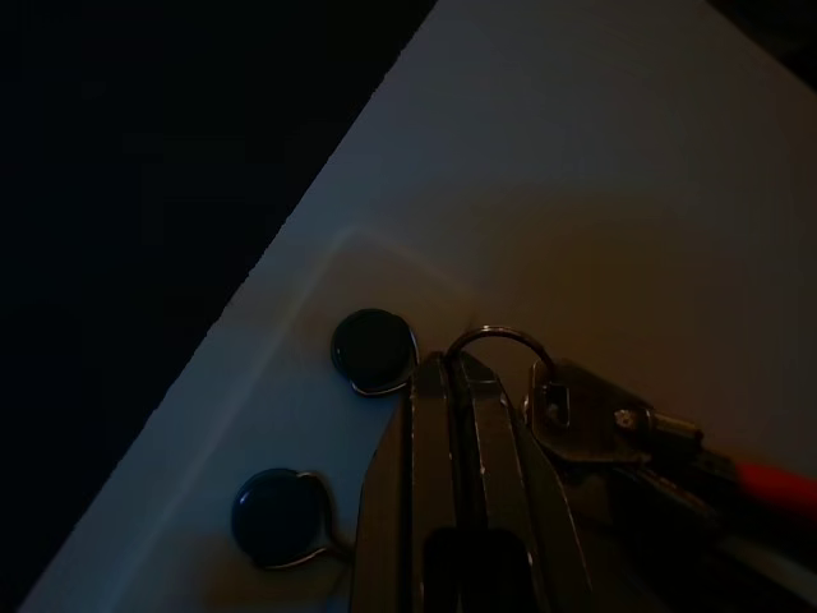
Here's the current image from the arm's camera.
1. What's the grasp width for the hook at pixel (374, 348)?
Probably around 2.0 cm.
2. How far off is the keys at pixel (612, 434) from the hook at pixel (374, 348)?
Approximately 5.5 cm.
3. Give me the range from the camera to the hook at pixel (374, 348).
The depth is 12.0 cm.
